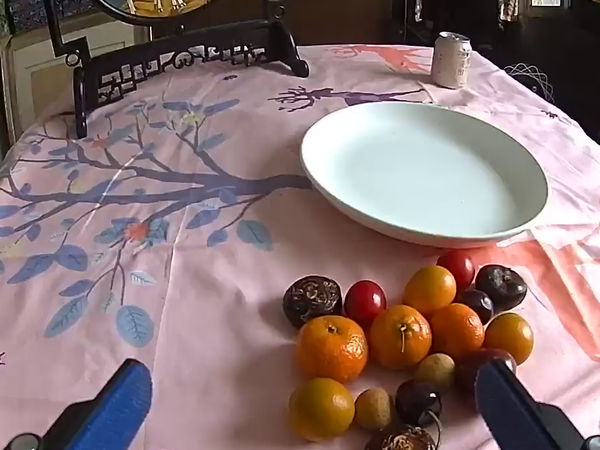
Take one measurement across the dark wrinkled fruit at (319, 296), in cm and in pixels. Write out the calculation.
Actual size ≈ 4.2 cm
Edge pixels: (283, 309), (341, 289)
Size in pixels = √((341 - 283)² + (309 - 289)²) = 61 px
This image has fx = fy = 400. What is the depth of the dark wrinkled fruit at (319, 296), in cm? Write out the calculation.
Distance = focal length · actual size / size in pixels = 400 · 4.2 / 61 = 27.5 cm
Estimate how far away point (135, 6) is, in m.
0.49
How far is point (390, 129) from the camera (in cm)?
46.2
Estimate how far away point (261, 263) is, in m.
0.32
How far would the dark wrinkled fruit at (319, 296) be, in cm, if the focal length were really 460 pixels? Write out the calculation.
Distance = focal length · actual size / size in pixels = 460 · 4.2 / 61 = 31.7 cm
